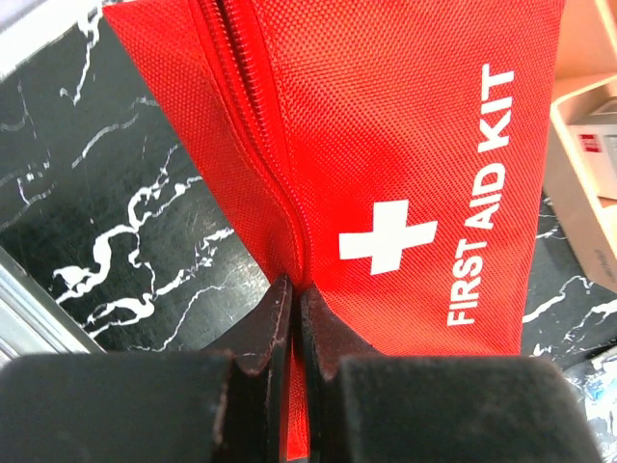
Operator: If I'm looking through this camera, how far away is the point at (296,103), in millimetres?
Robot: 104
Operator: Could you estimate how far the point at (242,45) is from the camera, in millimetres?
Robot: 94
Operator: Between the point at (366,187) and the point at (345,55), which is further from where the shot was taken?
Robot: point at (366,187)
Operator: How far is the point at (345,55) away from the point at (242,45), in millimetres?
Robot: 28
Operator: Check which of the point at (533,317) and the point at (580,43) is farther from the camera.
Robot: point at (533,317)
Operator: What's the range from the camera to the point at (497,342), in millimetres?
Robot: 183
